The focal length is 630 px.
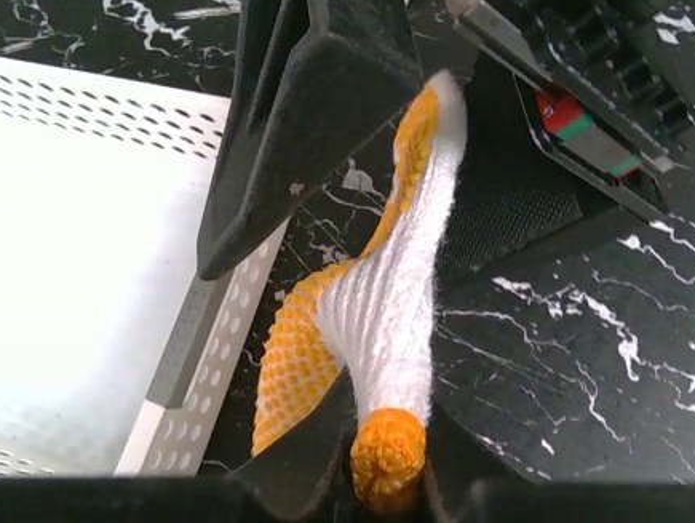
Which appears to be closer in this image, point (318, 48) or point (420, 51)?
point (318, 48)

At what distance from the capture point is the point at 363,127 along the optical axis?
0.111 metres

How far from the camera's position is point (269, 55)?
138 millimetres

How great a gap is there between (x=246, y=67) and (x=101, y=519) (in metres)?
0.126

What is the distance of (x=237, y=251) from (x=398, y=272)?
0.041 m

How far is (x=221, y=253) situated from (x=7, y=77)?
0.289 meters

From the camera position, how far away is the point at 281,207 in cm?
13.2

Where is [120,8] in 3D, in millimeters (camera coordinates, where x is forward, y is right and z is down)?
(464, -161, -179)

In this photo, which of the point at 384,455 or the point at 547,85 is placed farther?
the point at 547,85

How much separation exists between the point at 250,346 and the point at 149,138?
0.138m

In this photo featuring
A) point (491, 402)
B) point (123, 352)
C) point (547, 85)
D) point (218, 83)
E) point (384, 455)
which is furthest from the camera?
point (218, 83)

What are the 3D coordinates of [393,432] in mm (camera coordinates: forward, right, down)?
(94, 7, 26)

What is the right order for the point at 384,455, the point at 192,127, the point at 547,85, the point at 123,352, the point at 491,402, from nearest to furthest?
the point at 384,455 < the point at 547,85 < the point at 491,402 < the point at 192,127 < the point at 123,352

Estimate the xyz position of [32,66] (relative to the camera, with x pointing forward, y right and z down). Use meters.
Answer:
(0.348, -0.167, -0.103)

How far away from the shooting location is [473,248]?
17.1 centimetres

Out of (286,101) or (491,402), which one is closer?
(286,101)

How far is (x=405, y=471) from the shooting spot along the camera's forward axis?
0.089m

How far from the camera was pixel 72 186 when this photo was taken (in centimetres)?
41.8

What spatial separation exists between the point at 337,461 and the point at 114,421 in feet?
1.018

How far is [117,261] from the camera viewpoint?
0.393 metres

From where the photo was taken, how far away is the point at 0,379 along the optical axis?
387 mm

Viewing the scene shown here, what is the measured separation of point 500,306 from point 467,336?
24 millimetres

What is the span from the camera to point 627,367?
0.982ft
